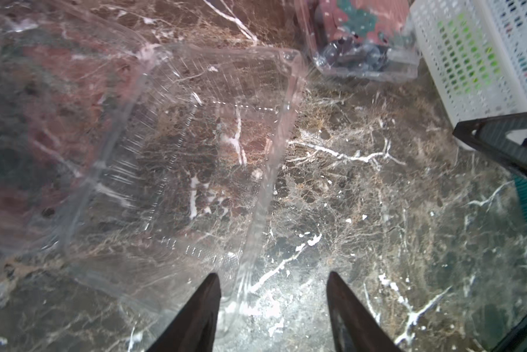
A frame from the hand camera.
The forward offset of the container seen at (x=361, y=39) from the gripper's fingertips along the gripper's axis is 18.1 centimetres.
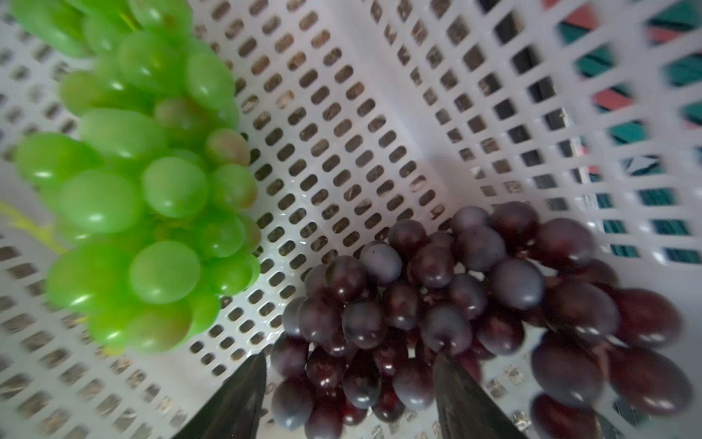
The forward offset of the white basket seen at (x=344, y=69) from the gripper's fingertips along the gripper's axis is 8.9 centimetres.
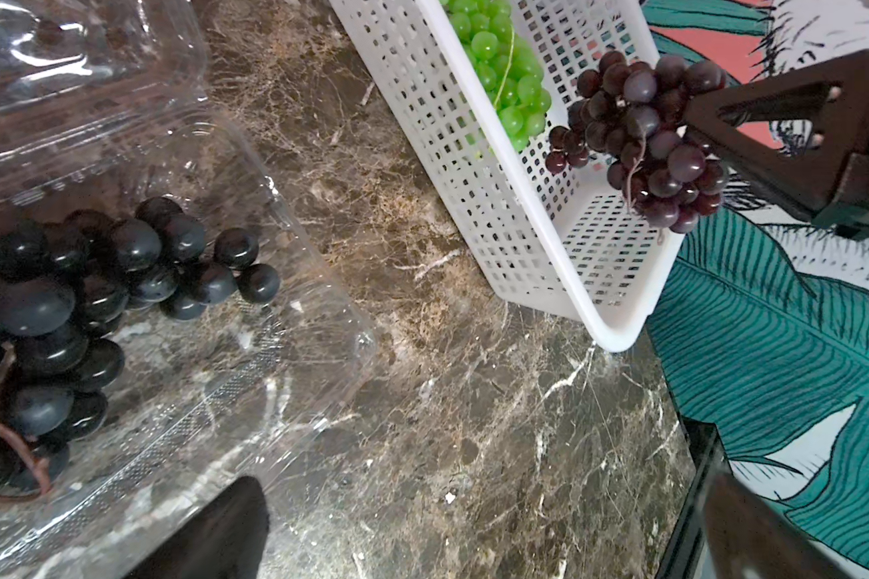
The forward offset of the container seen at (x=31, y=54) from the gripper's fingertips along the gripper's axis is 14.6 centimetres.
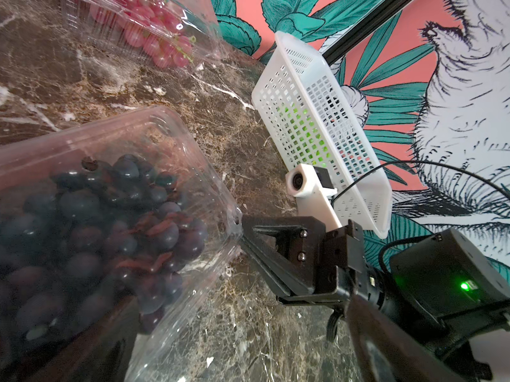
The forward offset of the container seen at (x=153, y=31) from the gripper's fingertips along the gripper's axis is 20.1 centimetres.
